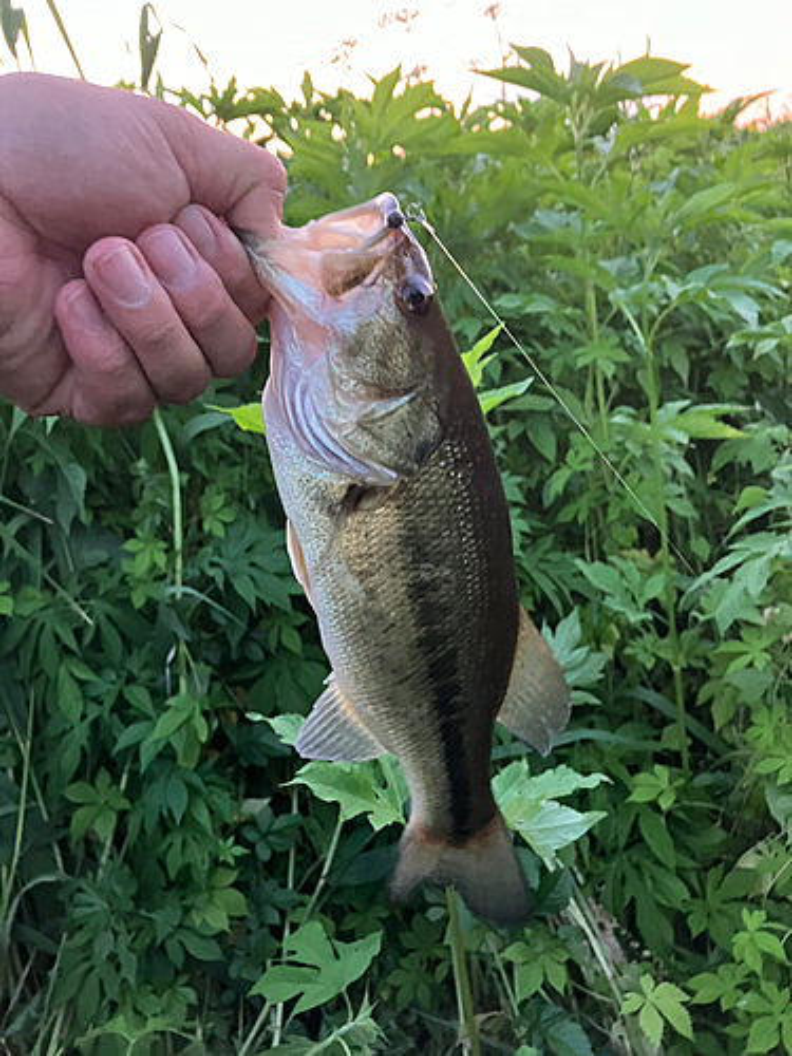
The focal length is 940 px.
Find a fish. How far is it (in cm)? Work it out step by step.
Position in the image: (402, 548)
Opposite edges: (332, 218), (491, 921)
Size in pixels = √((491 − 332)² + (921 − 218)²) = 721 px
True size ≈ 27.6 cm
Depth = focal length × true size / size in pixels = 940 × 27.6 / 721 = 36.0 cm
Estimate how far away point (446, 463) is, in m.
0.35
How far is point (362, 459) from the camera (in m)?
0.35
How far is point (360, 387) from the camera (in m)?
0.35
